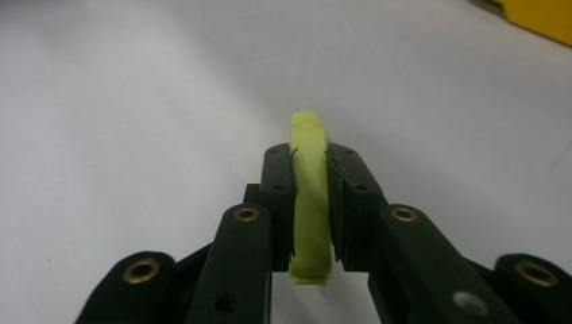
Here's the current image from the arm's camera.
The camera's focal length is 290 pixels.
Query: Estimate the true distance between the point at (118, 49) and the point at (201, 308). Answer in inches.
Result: 7.9
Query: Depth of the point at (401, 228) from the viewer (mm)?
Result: 66
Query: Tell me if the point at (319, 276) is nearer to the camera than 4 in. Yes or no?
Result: Yes.
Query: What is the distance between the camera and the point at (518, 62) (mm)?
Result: 159
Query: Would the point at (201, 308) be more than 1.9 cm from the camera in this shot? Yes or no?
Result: Yes.
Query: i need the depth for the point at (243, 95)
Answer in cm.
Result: 16.2
